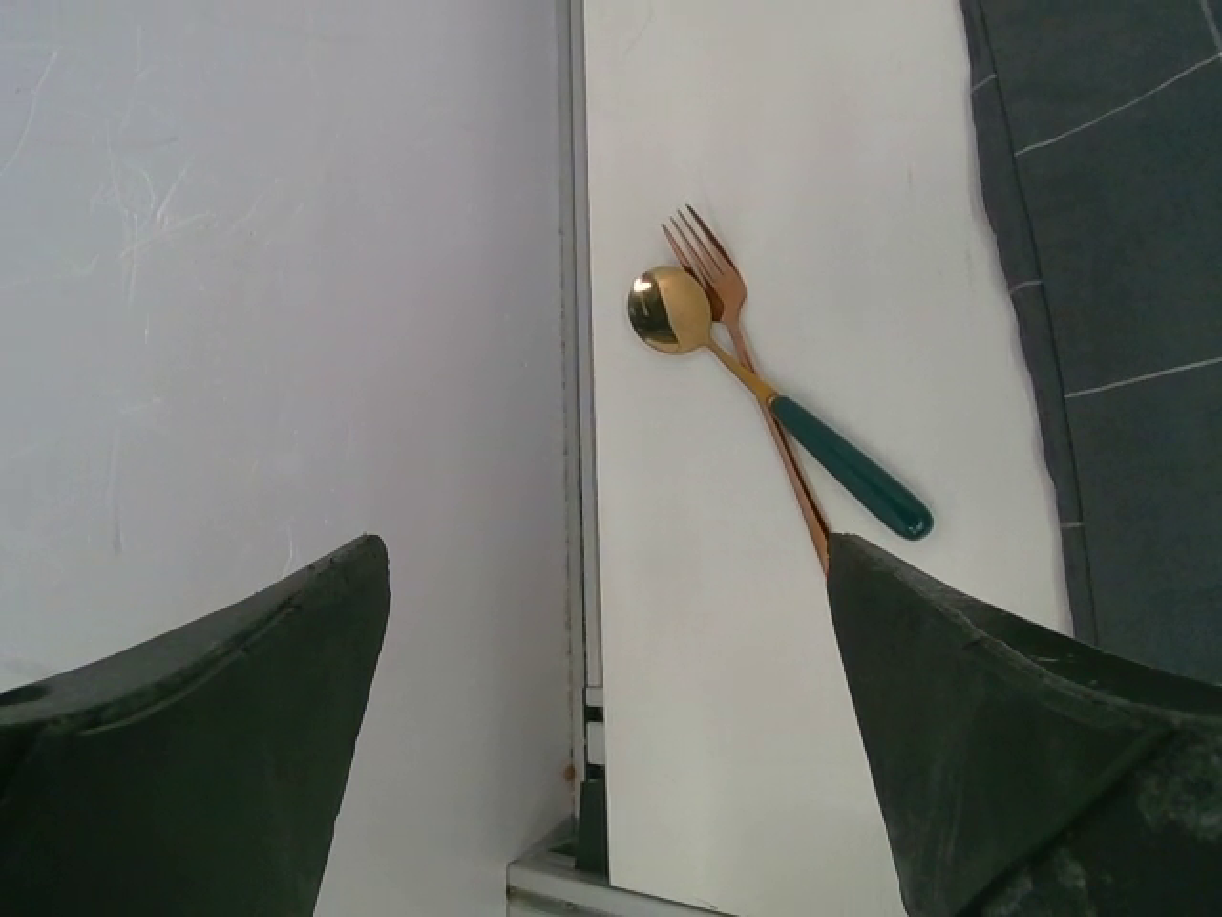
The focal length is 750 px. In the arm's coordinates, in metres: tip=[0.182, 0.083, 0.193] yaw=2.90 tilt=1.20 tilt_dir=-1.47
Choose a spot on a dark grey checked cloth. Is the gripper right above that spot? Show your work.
Dark grey checked cloth: at (1096, 94)
Spot straight below the gripper: (916, 577)
Offset right in the image ≈ 0.080 m
Offset up in the image ≈ 0.168 m
Image right, in the arm's axes = (cos(yaw), sin(yaw)) = (cos(2.90), sin(2.90)) = (-0.971, 0.239)
Image up, in the arm's axes = (-sin(yaw), cos(yaw)) = (-0.239, -0.971)
Move = offset right * image right + offset up * image up = 0.080 * (-0.971, 0.239) + 0.168 * (-0.239, -0.971) = (-0.118, -0.144) m
Goal = tip + move = (0.182, 0.083) + (-0.118, -0.144) = (0.064, -0.061) m
Distance to move = sqrt((-0.118)^2 + (-0.144)^2) = 0.186 m
Lined up (within 0.02 m)? 0.186 >= 0.02, so no
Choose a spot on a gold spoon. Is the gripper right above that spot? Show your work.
Gold spoon: at (669, 304)
Spot straight below the gripper: (916, 577)
Offset right in the image ≈ -0.099 m
Offset up in the image ≈ 0.132 m
Image right, in the arm's axes = (cos(yaw), sin(yaw)) = (cos(2.90), sin(2.90)) = (-0.971, 0.239)
Image up, in the arm's axes = (-sin(yaw), cos(yaw)) = (-0.239, -0.971)
Move = offset right * image right + offset up * image up = -0.099 * (-0.971, 0.239) + 0.132 * (-0.239, -0.971) = (0.065, -0.152) m
Goal = tip + move = (0.182, 0.083) + (0.065, -0.152) = (0.247, -0.069) m
Distance to move = sqrt(0.065^2 + (-0.152)^2) = 0.165 m
Lined up (within 0.02 m)? 0.165 >= 0.02, so no
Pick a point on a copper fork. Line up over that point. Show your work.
Copper fork: at (701, 256)
Spot straight below the gripper: (916, 577)
Offset right in the image ≈ -0.092 m
Offset up in the image ≈ 0.162 m
Image right, in the arm's axes = (cos(yaw), sin(yaw)) = (cos(2.90), sin(2.90)) = (-0.971, 0.239)
Image up, in the arm's axes = (-sin(yaw), cos(yaw)) = (-0.239, -0.971)
Move = offset right * image right + offset up * image up = -0.092 * (-0.971, 0.239) + 0.162 * (-0.239, -0.971) = (0.051, -0.179) m
Goal = tip + move = (0.182, 0.083) + (0.051, -0.179) = (0.233, -0.096) m
Distance to move = sqrt(0.051^2 + (-0.179)^2) = 0.186 m
Lined up to begin with (within 0.02 m)? 0.186 >= 0.02, so no
